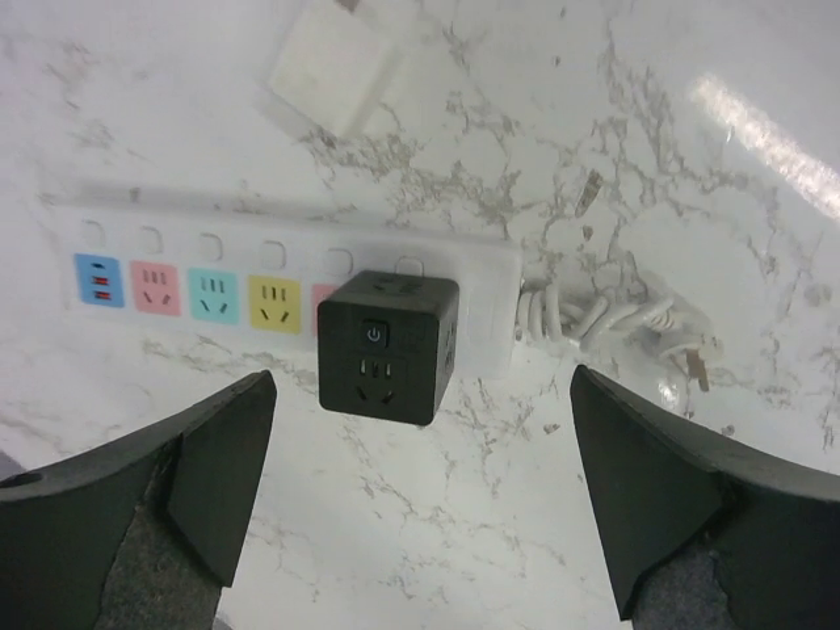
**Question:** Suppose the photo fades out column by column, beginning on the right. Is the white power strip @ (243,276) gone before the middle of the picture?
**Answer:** no

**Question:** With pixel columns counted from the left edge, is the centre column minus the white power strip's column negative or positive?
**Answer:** positive

